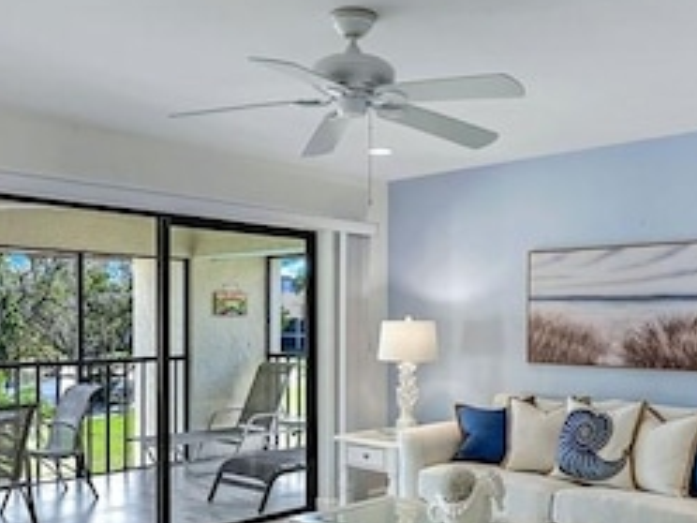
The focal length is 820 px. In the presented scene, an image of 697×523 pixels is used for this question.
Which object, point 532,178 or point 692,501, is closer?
point 692,501

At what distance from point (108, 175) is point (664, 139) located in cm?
302

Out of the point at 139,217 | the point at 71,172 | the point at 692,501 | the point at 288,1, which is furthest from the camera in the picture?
the point at 139,217

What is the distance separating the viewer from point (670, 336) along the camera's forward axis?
14.4 feet

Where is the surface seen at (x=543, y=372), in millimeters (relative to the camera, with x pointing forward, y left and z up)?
(5004, -1220, -695)

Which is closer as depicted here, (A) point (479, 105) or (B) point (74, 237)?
(A) point (479, 105)

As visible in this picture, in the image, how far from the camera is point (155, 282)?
5.07 metres

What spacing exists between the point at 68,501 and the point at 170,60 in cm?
341

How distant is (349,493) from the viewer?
5629 millimetres

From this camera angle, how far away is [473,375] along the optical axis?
214 inches

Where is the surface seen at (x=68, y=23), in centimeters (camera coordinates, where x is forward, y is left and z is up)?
(299, 96, 81)

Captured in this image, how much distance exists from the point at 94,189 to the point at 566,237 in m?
2.72

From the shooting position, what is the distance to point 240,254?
18.8 ft

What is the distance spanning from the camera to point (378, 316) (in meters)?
6.02

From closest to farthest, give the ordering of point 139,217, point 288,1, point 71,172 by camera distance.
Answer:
point 288,1 → point 71,172 → point 139,217

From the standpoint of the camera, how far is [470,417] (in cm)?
474

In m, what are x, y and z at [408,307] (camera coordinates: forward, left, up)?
(5.87, -0.45, -0.34)

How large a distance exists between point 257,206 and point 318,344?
117 centimetres

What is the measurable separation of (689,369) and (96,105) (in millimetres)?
3312

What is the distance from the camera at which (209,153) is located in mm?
4968

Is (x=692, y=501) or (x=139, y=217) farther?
(x=139, y=217)

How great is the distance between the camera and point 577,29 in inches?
114

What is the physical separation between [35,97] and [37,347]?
1754mm
